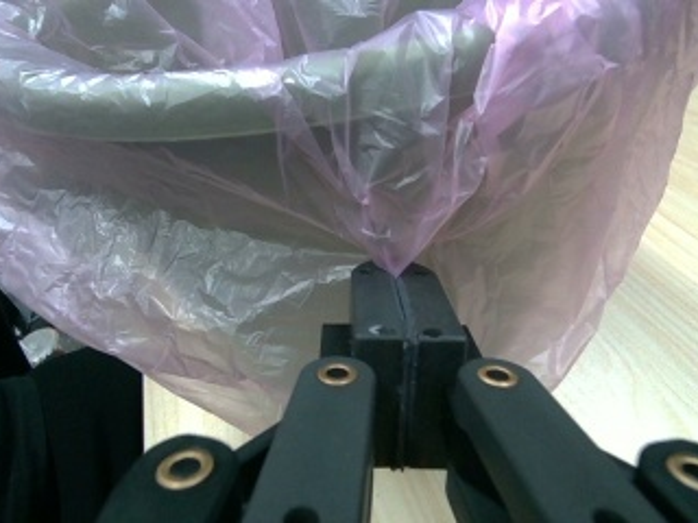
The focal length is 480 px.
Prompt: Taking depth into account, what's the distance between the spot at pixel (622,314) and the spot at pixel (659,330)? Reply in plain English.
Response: The vector from the spot at pixel (622,314) to the spot at pixel (659,330) has a length of 1.9cm.

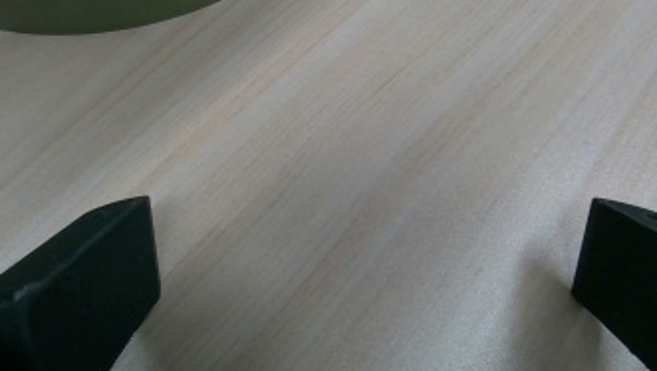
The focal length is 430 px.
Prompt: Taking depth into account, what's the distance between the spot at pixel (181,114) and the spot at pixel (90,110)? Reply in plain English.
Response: The vector from the spot at pixel (181,114) to the spot at pixel (90,110) has a length of 2.6cm.

